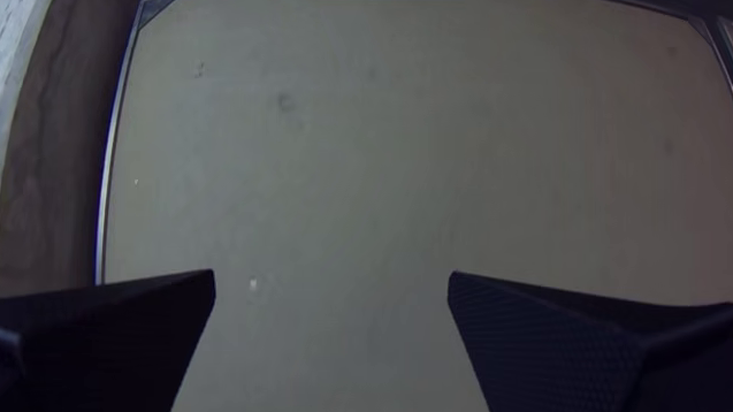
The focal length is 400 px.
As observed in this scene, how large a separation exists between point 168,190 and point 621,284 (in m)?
0.798

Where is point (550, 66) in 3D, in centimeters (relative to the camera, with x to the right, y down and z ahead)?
(36.1, -26.2, 67.6)

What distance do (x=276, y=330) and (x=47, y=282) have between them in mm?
377

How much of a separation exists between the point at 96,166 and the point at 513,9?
2.873ft

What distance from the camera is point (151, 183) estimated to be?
23.44 inches

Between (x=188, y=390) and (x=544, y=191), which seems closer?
(x=188, y=390)

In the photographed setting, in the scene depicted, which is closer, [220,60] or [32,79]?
[32,79]

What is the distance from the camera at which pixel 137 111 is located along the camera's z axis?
62.0cm

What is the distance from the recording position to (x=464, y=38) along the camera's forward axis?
67.8cm

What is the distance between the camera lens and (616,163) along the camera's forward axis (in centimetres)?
64.2

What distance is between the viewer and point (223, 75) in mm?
640

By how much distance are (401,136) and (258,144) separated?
0.230 metres

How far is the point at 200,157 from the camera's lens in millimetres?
609

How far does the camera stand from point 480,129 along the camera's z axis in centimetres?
64.2

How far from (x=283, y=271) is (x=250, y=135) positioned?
0.226m

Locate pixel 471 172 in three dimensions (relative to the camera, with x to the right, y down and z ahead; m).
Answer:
(0.169, -0.053, 0.626)

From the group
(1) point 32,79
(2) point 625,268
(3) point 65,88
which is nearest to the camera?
(1) point 32,79

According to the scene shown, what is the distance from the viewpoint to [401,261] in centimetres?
59.3

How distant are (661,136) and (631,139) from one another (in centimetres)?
9.9

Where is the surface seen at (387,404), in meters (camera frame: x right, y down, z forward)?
(0.036, 0.300, 0.548)

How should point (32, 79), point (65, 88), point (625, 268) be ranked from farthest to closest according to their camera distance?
point (625, 268) → point (65, 88) → point (32, 79)

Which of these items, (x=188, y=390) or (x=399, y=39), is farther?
(x=399, y=39)

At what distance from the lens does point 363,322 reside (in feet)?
1.878
